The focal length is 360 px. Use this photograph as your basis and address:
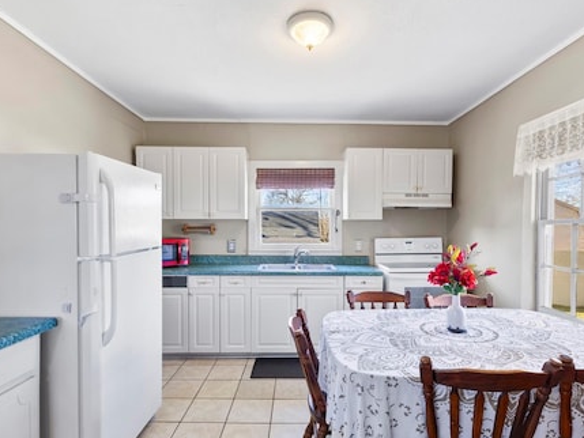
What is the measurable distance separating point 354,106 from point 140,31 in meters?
2.05

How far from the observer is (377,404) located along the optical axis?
1.29 m

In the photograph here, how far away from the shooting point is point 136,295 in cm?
210

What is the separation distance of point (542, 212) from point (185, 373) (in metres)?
3.14

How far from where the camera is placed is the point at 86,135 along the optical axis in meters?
2.92

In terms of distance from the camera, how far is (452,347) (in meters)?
1.65

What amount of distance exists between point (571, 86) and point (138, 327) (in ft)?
9.90

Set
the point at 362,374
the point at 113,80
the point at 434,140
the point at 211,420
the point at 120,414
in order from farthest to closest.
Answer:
the point at 434,140 → the point at 113,80 → the point at 211,420 → the point at 120,414 → the point at 362,374

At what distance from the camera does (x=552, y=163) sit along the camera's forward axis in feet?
7.63

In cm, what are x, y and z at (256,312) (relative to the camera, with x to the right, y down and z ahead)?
(-34, 90, 344)

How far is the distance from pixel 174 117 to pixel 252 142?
2.88 feet

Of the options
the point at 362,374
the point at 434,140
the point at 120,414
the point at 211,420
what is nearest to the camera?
the point at 362,374

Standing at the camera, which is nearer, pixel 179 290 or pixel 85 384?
pixel 85 384

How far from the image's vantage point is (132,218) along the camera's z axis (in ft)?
6.71

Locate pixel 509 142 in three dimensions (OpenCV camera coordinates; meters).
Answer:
(1.74, -0.61, 2.87)

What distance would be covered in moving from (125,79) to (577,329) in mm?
3508

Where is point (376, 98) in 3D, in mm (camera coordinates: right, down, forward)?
(778, -1104, 3339)

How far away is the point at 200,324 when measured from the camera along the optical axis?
11.3 ft

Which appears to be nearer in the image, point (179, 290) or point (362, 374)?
point (362, 374)

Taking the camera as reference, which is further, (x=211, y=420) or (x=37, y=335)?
(x=211, y=420)

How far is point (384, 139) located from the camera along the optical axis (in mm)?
4085

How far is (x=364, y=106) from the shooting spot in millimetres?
3570

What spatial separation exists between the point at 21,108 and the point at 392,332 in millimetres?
2554
